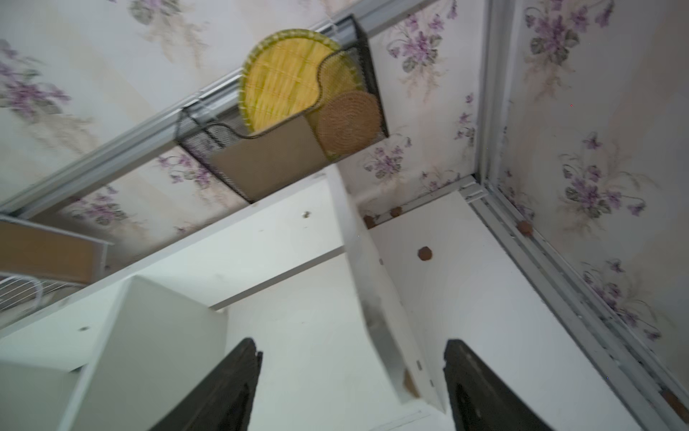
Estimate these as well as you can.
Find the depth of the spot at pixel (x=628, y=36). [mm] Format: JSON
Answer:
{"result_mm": 260}
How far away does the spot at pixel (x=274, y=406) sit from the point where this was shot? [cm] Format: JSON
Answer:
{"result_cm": 21.3}
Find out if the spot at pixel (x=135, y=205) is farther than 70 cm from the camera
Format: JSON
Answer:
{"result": false}
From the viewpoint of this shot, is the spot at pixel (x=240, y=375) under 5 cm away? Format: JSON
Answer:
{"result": false}
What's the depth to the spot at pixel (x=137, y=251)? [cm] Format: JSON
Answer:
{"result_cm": 55.8}
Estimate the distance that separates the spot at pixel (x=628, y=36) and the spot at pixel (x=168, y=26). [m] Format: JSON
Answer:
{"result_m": 0.546}
